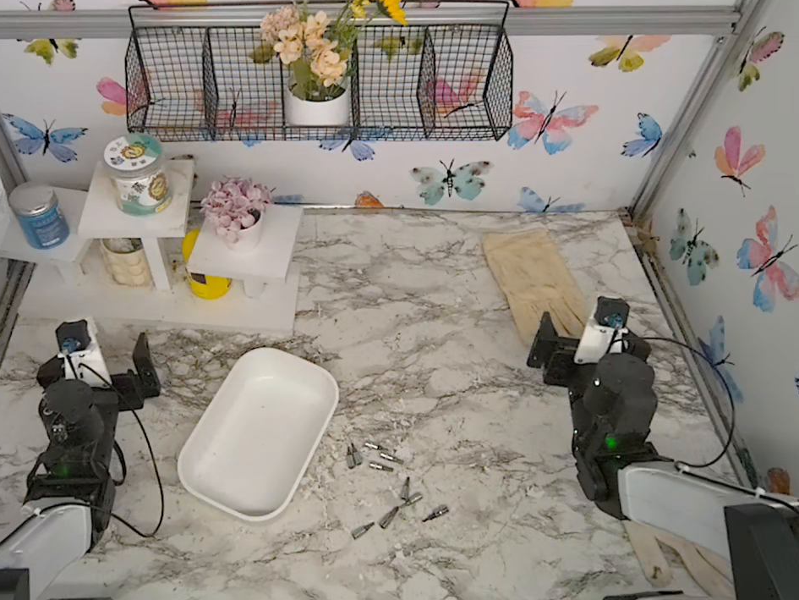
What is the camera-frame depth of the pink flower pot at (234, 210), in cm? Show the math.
Real span ≈ 8.8 cm
Edges: (224, 239), (243, 180)
Span in the image = √((243 − 224)² + (239 − 180)²) = 62 px
Focal length ≈ 640 px
Depth = focal length × real span / span in the image = 640 × 8.8 / 62 = 90.8 cm
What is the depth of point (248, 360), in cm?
95.9
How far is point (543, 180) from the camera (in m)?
1.200
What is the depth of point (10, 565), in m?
0.482
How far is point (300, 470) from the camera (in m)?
0.845
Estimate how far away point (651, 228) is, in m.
1.258
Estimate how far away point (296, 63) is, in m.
0.827
